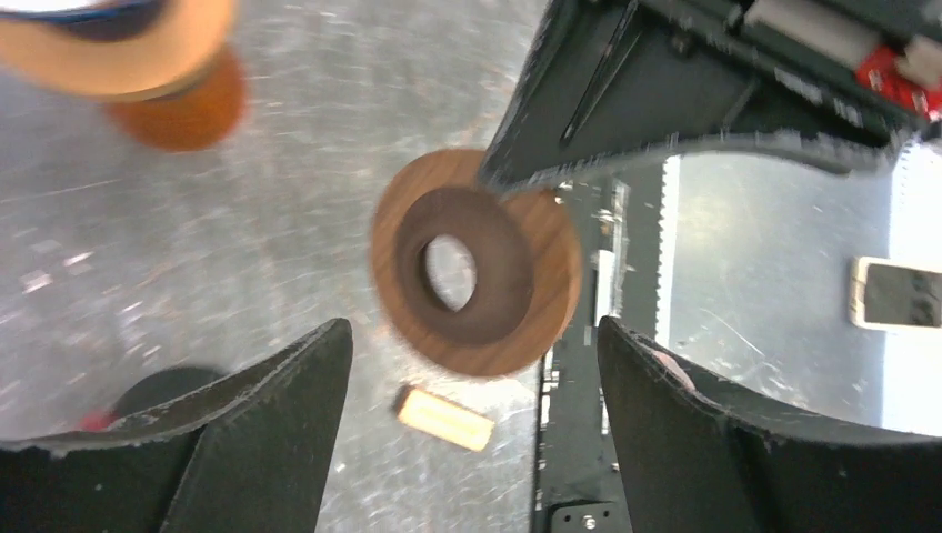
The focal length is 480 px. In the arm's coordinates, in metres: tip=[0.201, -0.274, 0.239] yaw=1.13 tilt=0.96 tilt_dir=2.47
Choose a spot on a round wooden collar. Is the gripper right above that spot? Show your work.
Round wooden collar: at (485, 339)
Where the gripper would land: (435, 317)
Gap right in the image ≈ 0.020 m
Gap up in the image ≈ -0.008 m
Image right, in the arm's axes = (cos(yaw), sin(yaw)) = (cos(1.13), sin(1.13)) = (0.427, 0.904)
Image up, in the arm's axes = (-sin(yaw), cos(yaw)) = (-0.904, 0.427)
Move = gap right * image right + gap up * image up = 0.020 * (0.427, 0.904) + (-0.008) * (-0.904, 0.427) = (0.016, 0.015) m
Goal = tip + move = (0.201, -0.274) + (0.016, 0.015) = (0.217, -0.259) m
Distance to move = sqrt(0.016^2 + 0.015^2) = 0.022 m
Lined up (within 0.02 m)? 0.022 >= 0.02, so no
